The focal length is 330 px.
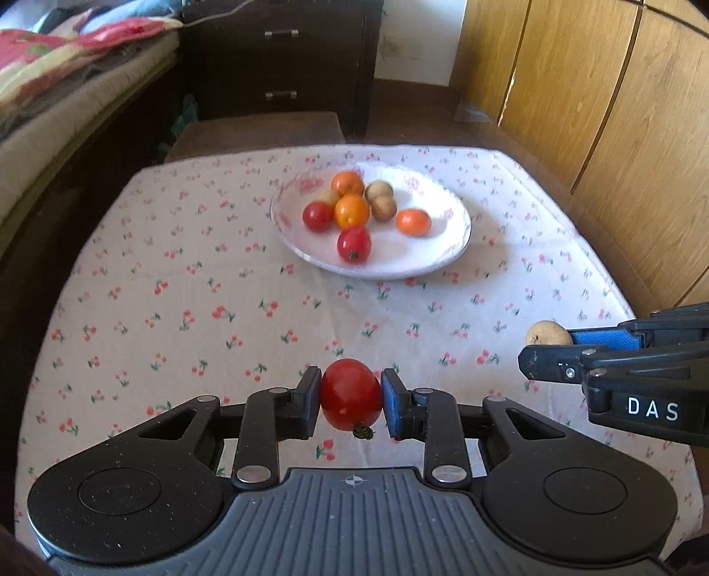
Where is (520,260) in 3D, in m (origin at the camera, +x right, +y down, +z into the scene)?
(0.173, -0.042, 0.312)

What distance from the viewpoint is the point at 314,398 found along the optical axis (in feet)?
0.410

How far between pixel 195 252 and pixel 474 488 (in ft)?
0.975

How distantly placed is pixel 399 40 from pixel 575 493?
1502mm

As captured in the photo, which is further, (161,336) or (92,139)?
(92,139)

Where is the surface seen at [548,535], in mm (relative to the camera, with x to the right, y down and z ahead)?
(33, 40, 38)

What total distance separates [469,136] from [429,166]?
3.054ft

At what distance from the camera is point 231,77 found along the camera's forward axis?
0.746 m

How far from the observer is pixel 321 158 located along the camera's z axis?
410mm

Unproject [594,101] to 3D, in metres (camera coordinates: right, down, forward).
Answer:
(0.604, -0.499, 0.552)

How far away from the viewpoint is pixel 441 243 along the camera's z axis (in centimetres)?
29.8

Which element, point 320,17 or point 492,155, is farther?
point 320,17

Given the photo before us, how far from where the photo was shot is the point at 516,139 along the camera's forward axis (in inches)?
35.77

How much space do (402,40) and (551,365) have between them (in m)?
1.435

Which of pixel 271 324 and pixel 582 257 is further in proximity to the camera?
pixel 582 257

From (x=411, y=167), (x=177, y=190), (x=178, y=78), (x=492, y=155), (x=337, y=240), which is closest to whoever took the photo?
(x=337, y=240)

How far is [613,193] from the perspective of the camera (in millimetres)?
585

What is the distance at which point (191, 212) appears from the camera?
1.061ft

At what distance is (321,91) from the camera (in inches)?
33.45

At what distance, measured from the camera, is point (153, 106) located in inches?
20.70

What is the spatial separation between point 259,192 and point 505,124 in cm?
98.2

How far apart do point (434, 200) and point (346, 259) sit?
0.428ft

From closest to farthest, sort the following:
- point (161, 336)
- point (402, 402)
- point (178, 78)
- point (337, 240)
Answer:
point (402, 402)
point (161, 336)
point (337, 240)
point (178, 78)
